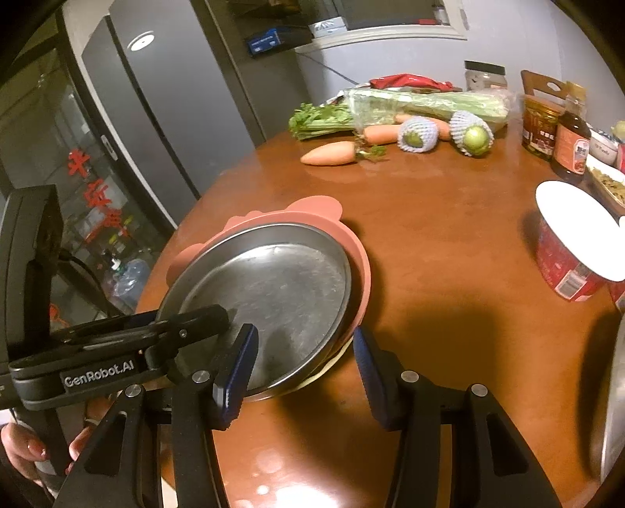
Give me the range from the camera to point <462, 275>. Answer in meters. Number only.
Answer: 0.154
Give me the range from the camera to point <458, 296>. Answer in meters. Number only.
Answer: 0.145
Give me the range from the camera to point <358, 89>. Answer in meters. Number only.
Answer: 0.310
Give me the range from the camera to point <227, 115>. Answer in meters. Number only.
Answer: 0.711
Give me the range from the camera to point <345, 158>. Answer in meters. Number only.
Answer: 0.298
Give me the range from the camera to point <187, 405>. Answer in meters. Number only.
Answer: 0.057
